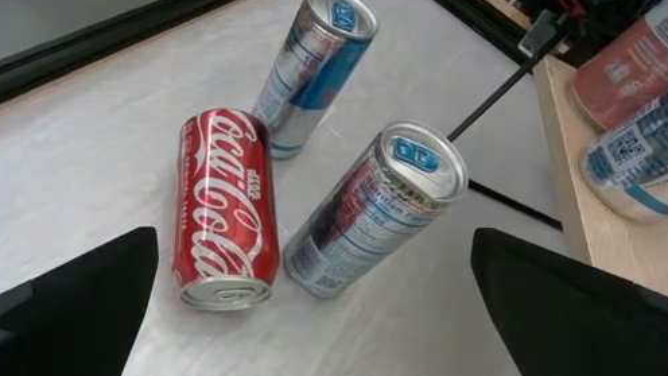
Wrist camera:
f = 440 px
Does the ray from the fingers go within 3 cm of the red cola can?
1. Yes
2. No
2. No
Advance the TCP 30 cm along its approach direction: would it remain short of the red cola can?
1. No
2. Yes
1. No
